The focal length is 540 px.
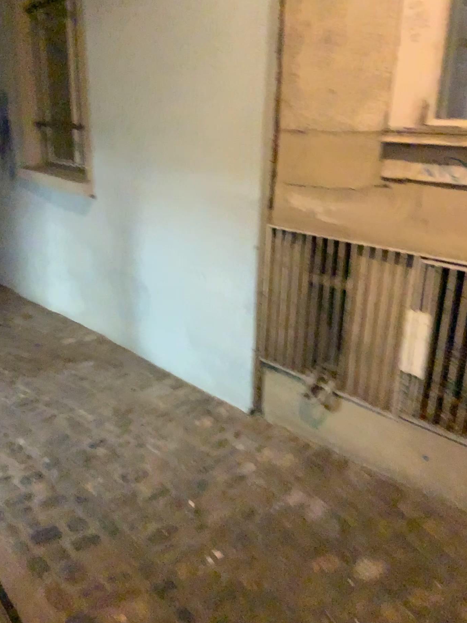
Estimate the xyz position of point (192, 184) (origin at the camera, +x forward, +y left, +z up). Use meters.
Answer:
(2.62, 0.20, 0.62)

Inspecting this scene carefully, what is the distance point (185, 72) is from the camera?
8.19ft

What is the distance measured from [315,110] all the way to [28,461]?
182 centimetres

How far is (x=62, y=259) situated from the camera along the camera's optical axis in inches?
169

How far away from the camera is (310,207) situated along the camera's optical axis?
6.89 feet

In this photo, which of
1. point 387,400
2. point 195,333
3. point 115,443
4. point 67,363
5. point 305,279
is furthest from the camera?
point 67,363

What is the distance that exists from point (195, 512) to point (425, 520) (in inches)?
31.0

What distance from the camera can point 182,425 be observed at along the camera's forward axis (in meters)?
2.55

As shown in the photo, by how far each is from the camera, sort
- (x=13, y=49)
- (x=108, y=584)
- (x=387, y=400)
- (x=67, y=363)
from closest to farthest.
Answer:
(x=108, y=584), (x=387, y=400), (x=67, y=363), (x=13, y=49)

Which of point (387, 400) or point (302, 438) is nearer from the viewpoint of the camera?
point (387, 400)

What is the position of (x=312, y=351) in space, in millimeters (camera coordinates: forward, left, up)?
(2259, -331, -165)

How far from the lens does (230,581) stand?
1.64 metres

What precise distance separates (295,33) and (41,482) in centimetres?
196

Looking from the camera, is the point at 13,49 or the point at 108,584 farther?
the point at 13,49

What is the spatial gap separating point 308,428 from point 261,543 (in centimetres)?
65

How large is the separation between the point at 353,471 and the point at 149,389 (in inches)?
49.6

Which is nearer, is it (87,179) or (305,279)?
(305,279)

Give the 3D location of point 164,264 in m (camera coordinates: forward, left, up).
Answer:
(2.97, 0.38, 0.26)

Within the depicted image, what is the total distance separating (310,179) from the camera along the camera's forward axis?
207 cm

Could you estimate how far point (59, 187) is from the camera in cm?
392

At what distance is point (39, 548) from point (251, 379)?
1.13 meters

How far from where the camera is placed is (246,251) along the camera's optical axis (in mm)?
2361

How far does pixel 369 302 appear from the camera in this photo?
78.1 inches
